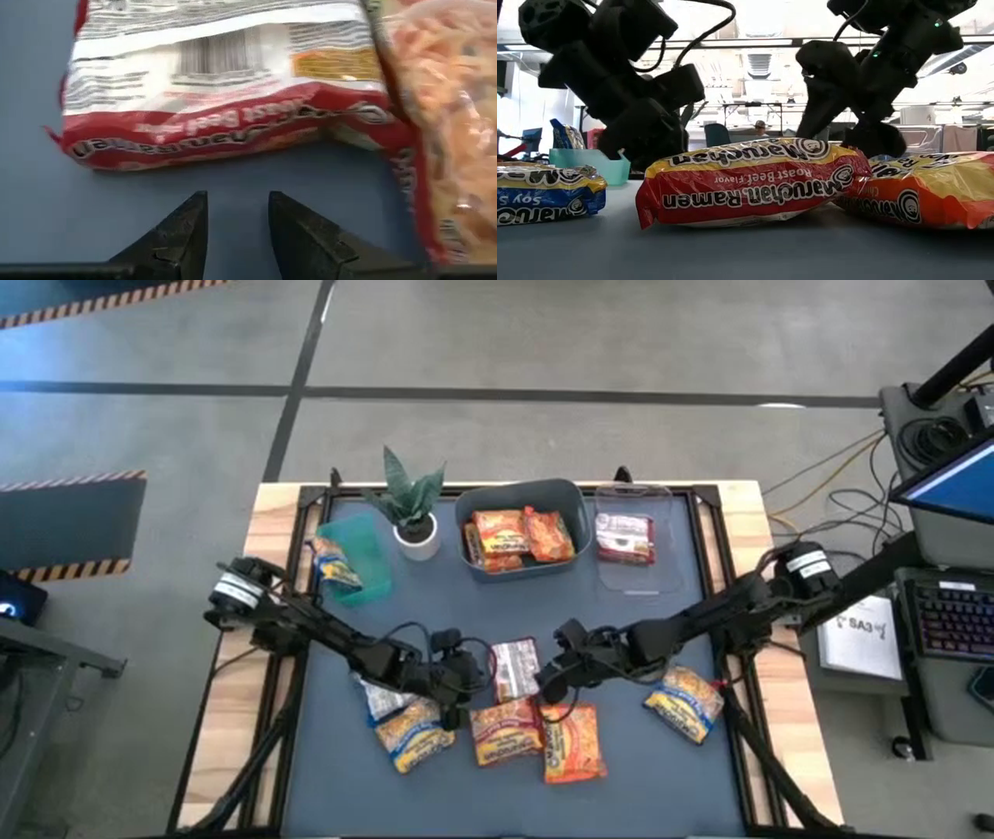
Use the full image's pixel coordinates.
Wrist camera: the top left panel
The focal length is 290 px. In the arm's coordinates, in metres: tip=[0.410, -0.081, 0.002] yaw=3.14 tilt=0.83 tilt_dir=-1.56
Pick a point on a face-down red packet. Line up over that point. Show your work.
Face-down red packet: at (219, 78)
Going straight down, the gripper lands at: (238, 205)
Offset right in the image ≈ -0.008 m
Offset up in the image ≈ 0.032 m
Image right, in the arm's axes = (cos(yaw), sin(yaw)) = (cos(3.14), sin(3.14)) = (-1.000, 0.002)
Image up, in the arm's axes = (-sin(yaw), cos(yaw)) = (-0.002, -1.000)
Move = offset right * image right + offset up * image up = -0.008 * (-1.000, 0.002) + 0.032 * (-0.002, -1.000) = (0.008, -0.032) m
New position = tip + move = (0.410, -0.081) + (0.008, -0.032) = (0.418, -0.113) m
Distance to move = sqrt(0.008^2 + (-0.032)^2) = 0.033 m
Lined up before moving (within 0.02 m)? 0.033 >= 0.02, so no
